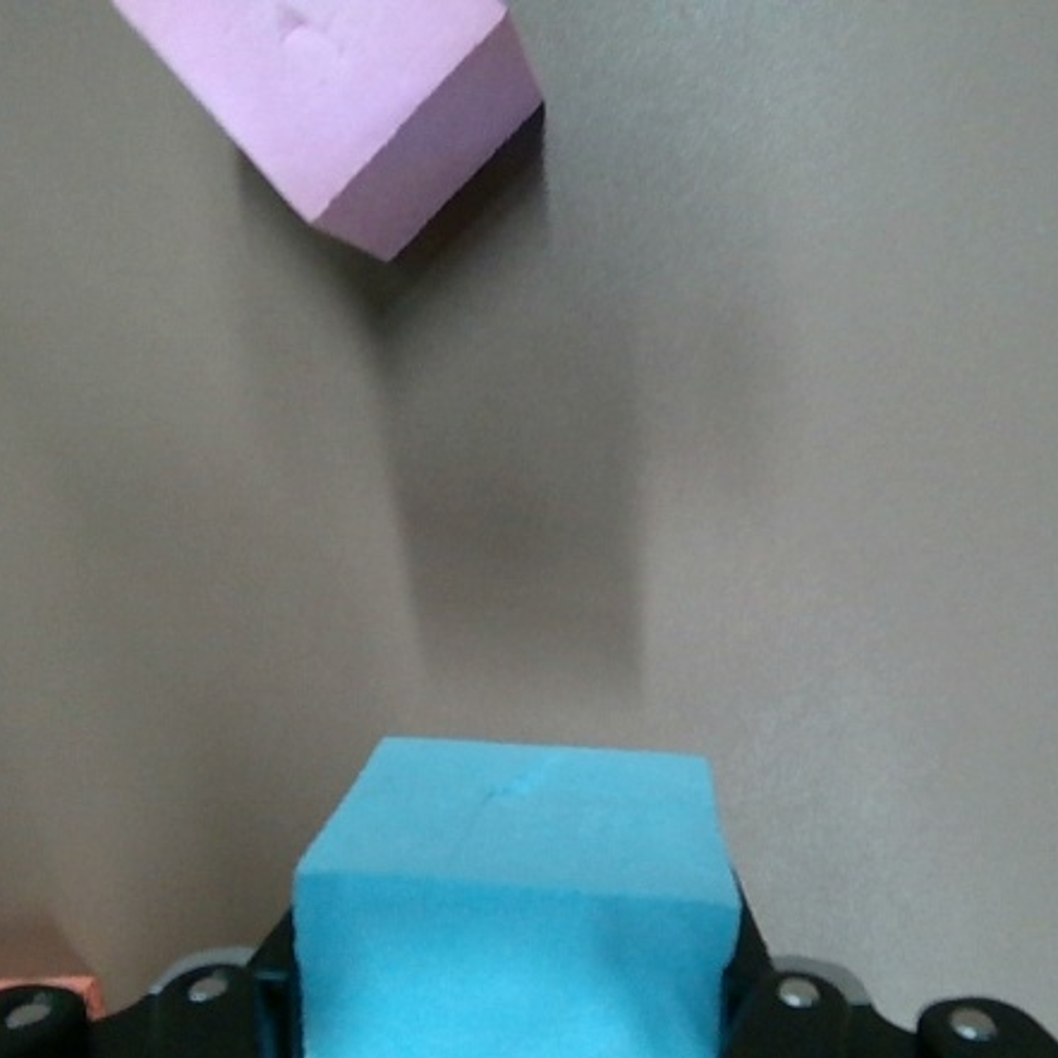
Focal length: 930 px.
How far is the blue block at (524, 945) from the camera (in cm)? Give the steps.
Actual span ≈ 5.9 cm
Endpoints: (297, 943), (730, 947)
Span in the image = √((730 − 297)² + (947 − 943)²) = 433 px
Depth = focal length × actual span / span in the image = 930 × 5.9 / 433 = 12.7 cm
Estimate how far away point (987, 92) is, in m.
0.23
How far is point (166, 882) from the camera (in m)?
0.30
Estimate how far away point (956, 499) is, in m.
0.25
